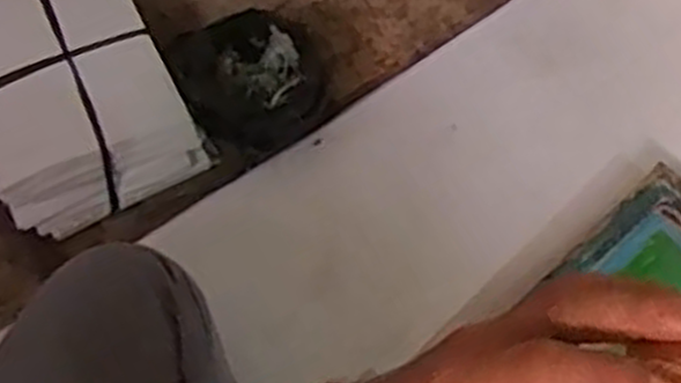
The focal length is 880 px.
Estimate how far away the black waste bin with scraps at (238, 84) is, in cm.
103.2
